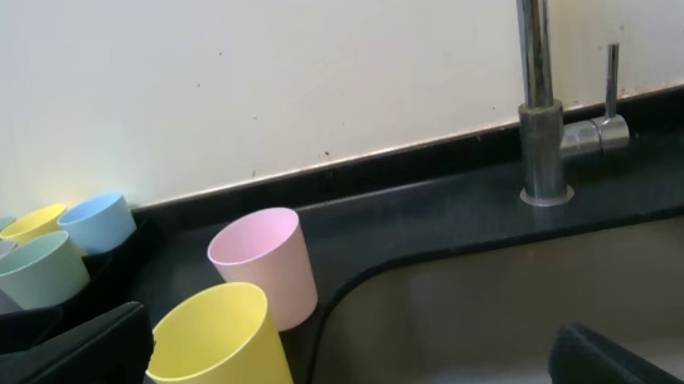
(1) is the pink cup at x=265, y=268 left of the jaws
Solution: yes
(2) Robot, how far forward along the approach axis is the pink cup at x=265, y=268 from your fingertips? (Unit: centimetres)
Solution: roughly 17.3cm
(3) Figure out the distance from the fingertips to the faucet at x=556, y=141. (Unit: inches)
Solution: roughly 13.7in
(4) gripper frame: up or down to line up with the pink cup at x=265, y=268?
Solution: down
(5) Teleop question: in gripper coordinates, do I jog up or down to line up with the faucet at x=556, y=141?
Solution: down
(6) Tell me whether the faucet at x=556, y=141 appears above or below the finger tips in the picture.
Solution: above
